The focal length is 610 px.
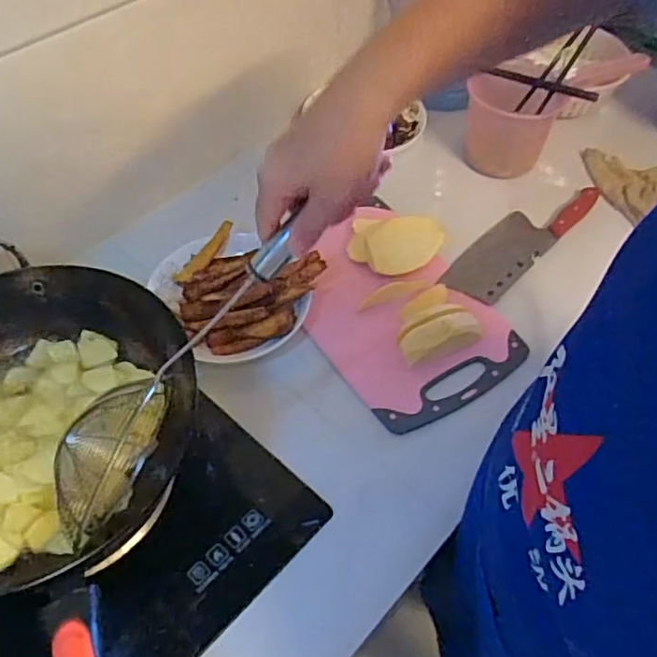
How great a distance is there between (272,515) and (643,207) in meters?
0.673

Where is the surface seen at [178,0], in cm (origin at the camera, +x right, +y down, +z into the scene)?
(-17.5, -38.4, 72.5)

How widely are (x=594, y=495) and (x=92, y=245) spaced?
73.2 cm

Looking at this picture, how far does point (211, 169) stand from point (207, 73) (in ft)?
0.444

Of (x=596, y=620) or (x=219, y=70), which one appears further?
(x=219, y=70)

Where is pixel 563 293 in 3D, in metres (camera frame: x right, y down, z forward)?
(0.309, -0.045, 0.797)

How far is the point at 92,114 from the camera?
2.431 feet

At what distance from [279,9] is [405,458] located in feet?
2.137

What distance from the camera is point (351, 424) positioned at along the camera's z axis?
682 millimetres

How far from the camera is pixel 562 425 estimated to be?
338mm

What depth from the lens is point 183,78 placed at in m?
0.805

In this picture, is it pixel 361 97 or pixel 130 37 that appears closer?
pixel 361 97

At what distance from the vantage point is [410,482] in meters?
0.643

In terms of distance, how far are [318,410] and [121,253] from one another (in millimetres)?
367

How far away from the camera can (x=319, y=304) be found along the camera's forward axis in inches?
30.67

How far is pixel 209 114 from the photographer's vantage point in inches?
34.59

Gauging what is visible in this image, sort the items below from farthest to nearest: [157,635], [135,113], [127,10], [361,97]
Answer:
[135,113] > [127,10] > [157,635] > [361,97]

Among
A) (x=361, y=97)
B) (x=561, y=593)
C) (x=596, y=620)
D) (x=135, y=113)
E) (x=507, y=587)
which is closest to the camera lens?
(x=596, y=620)

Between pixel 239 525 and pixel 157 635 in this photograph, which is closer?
pixel 157 635

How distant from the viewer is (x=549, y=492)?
34.5 centimetres

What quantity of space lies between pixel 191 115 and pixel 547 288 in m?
0.540

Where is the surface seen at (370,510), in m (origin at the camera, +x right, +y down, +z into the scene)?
(0.044, 0.189, 0.626)

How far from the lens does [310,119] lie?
383mm
